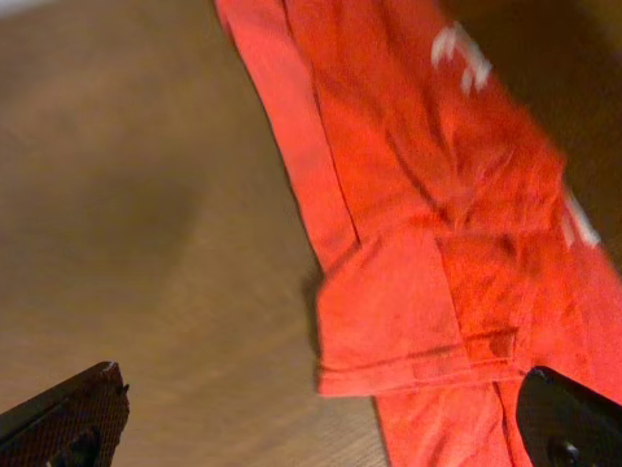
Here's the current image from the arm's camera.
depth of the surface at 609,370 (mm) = 256
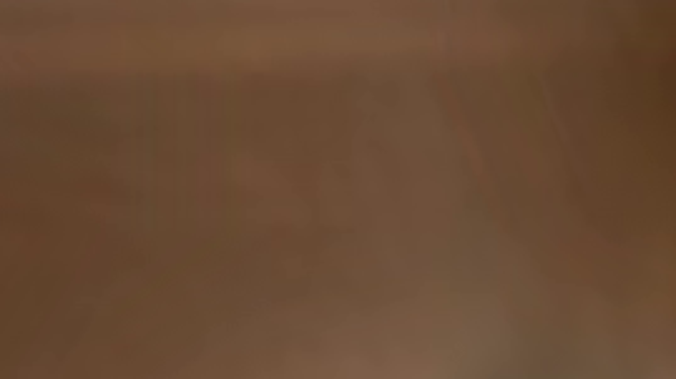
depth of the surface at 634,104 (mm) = 644
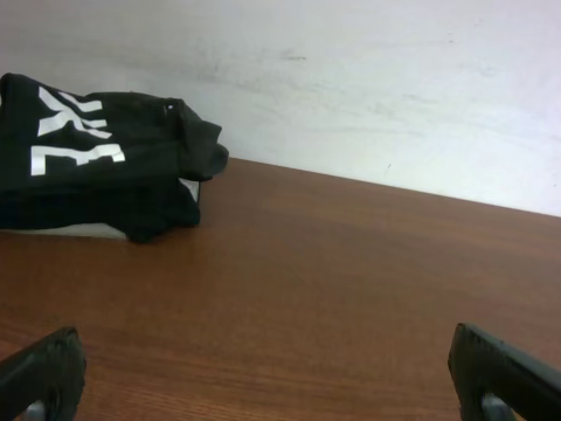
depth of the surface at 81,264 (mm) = 348
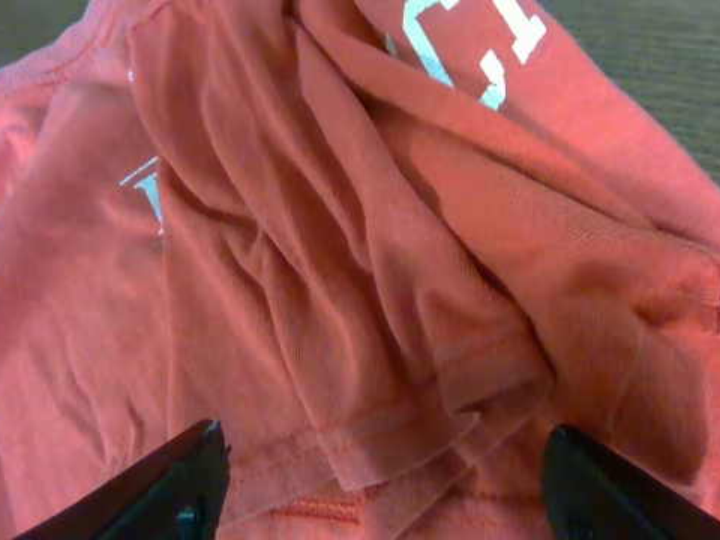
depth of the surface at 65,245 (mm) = 177
